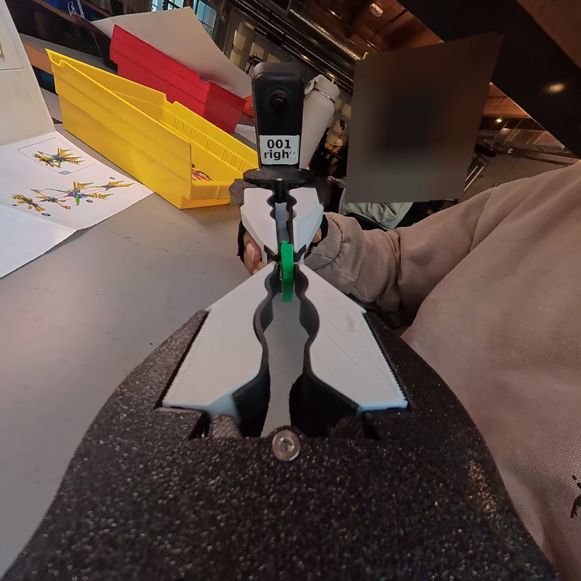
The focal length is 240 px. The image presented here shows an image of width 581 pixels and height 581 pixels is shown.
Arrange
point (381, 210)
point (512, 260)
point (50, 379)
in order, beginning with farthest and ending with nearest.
point (381, 210) > point (512, 260) > point (50, 379)

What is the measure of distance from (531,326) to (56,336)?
0.386 meters

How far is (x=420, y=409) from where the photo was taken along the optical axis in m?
0.063

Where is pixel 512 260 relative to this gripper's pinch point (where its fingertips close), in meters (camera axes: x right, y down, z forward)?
(0.244, -0.019, 0.115)

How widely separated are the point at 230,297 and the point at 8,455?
0.140m

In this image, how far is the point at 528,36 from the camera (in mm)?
2874

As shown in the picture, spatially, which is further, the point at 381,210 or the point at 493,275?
the point at 381,210

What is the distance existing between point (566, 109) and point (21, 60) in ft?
18.602

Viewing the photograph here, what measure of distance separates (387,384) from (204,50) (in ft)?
2.537

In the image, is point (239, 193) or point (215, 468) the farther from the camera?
point (239, 193)

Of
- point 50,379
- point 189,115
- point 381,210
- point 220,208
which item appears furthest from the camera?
point 381,210

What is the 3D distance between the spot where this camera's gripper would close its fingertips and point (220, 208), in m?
0.369

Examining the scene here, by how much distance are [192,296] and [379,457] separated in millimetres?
246

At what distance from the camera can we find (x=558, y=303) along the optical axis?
214mm

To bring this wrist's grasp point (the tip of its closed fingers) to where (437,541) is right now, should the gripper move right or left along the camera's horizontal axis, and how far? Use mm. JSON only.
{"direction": "right", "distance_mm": 24}

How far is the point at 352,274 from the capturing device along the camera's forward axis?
38.5 cm

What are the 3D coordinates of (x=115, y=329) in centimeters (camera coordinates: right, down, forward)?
(-14.0, 3.2, 19.5)

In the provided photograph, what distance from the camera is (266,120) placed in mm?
226

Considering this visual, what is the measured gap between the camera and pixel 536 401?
19.4cm

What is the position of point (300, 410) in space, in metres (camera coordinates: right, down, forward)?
(0.009, 0.102, 0.209)

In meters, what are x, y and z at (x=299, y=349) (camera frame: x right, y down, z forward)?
(0.010, 0.066, 0.273)

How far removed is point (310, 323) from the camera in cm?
10.4

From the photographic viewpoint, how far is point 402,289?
1.338 feet

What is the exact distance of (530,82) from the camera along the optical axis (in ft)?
10.464

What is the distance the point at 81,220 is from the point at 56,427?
0.228 m

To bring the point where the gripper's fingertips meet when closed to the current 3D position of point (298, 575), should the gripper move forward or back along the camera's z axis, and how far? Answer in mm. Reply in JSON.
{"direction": "back", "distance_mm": 116}

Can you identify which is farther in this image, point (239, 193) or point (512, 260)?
point (512, 260)
